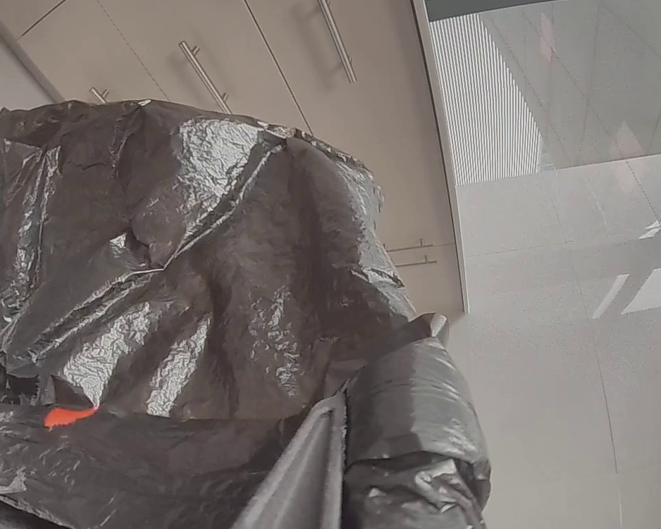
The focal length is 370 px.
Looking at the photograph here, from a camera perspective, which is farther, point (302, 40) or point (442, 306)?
point (442, 306)

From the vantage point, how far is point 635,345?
36.09 inches

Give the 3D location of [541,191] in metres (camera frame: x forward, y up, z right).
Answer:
(1.301, 0.273, 0.842)

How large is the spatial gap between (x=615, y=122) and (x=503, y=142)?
43.4cm

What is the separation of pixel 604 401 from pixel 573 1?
1.13 meters

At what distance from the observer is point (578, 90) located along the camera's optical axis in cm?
94.2

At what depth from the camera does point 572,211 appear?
1.21 metres

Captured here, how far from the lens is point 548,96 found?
0.98m

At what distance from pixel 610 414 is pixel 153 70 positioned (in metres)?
1.39

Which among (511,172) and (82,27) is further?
(511,172)

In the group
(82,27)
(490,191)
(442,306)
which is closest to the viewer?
(82,27)

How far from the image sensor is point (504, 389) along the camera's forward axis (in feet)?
3.37

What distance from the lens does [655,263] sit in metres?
0.99

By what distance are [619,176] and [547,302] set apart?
2.150 feet

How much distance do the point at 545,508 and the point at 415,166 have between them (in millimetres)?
979

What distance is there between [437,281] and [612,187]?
2.897ft

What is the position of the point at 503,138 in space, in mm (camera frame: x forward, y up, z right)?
(1180, 444, 626)

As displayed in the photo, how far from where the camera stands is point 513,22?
0.79m

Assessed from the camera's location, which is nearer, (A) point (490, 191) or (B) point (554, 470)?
(B) point (554, 470)

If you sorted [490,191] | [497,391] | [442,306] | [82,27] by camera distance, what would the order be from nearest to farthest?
[82,27] < [497,391] < [442,306] < [490,191]

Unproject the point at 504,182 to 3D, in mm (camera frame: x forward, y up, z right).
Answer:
(1384, 326, 719)

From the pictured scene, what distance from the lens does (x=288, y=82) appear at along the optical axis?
0.54m

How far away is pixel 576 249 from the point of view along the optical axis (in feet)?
3.75
